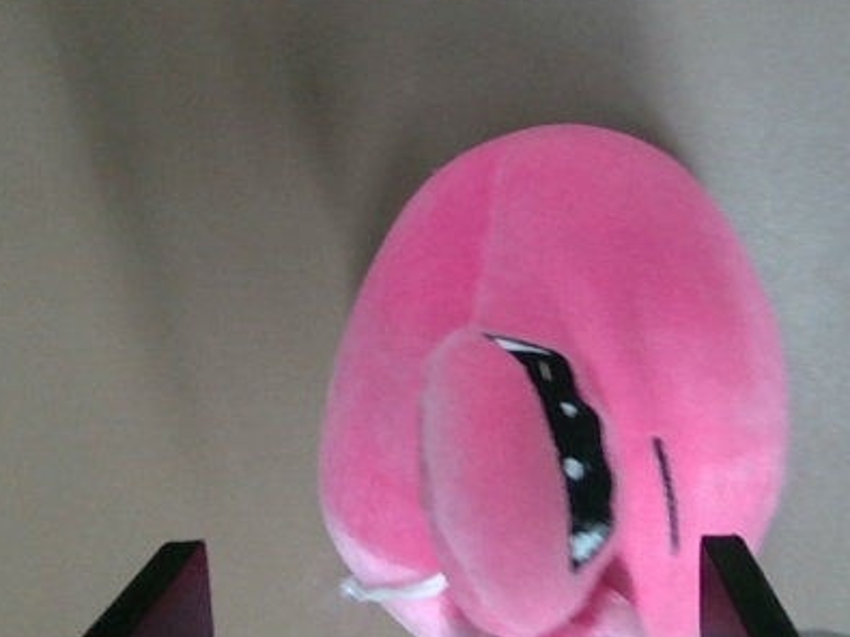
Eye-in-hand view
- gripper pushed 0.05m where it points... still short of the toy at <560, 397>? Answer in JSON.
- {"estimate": false}
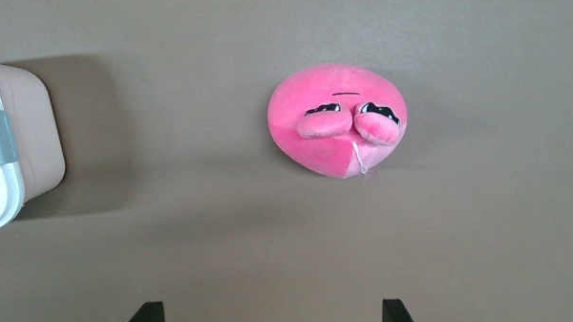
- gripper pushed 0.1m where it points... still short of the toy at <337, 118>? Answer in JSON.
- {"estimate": true}
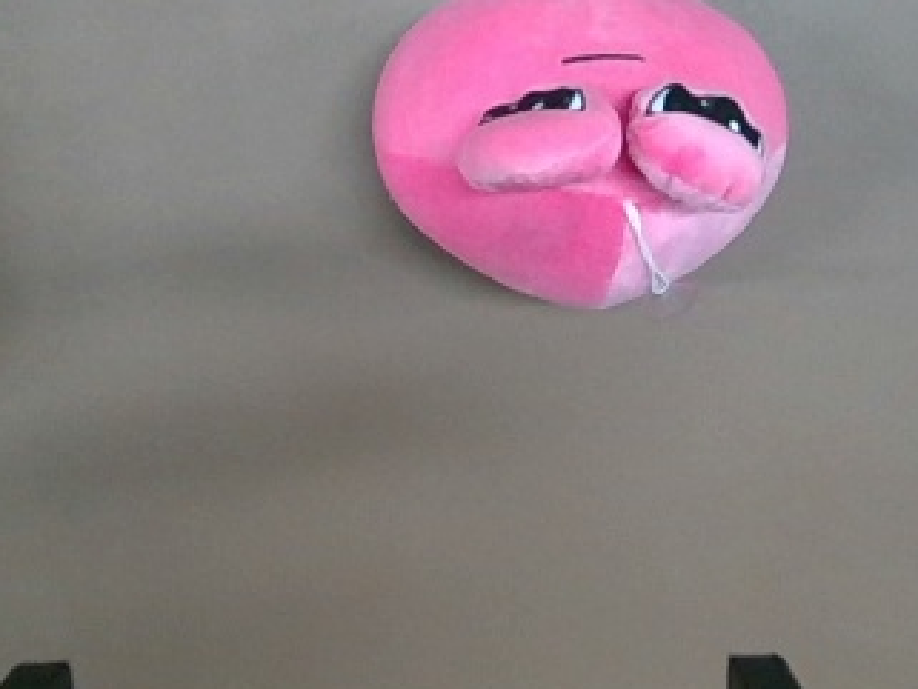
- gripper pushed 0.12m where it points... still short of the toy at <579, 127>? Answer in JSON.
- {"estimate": true}
